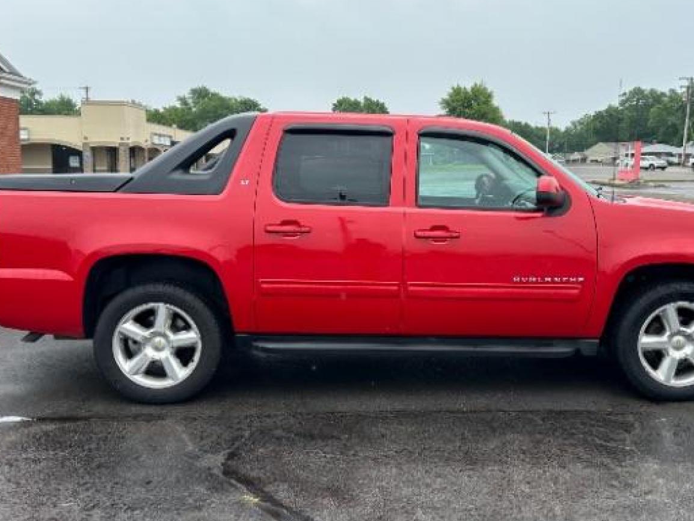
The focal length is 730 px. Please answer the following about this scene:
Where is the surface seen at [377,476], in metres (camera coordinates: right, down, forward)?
(0.16, 1.09, 3.72)

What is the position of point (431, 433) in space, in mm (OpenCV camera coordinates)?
(496, 1013, 4287)

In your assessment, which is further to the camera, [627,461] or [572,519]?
[627,461]

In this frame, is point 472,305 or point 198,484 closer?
point 198,484

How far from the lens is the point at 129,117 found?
39940mm

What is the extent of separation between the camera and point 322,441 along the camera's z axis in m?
4.18

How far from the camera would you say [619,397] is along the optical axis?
491 cm

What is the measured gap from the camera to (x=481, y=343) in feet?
15.5

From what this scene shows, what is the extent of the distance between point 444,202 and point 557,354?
123 centimetres

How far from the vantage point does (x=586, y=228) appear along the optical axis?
4565 mm

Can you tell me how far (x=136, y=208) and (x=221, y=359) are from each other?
1106 millimetres

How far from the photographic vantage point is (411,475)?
12.2ft

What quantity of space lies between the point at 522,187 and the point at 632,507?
2.13 metres

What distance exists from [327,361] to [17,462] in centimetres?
246

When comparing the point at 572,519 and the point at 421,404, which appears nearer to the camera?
the point at 572,519

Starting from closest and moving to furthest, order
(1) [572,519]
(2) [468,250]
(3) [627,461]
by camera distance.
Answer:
1. (1) [572,519]
2. (3) [627,461]
3. (2) [468,250]

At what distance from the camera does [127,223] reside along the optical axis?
461cm

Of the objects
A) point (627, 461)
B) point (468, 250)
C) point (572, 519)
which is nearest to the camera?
point (572, 519)

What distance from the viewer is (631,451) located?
399 centimetres

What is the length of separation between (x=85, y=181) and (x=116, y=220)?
0.34m

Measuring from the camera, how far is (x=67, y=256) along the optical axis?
463cm

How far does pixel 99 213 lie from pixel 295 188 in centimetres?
122

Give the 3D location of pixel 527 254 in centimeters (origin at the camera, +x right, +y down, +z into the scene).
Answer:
(113, -4, 454)
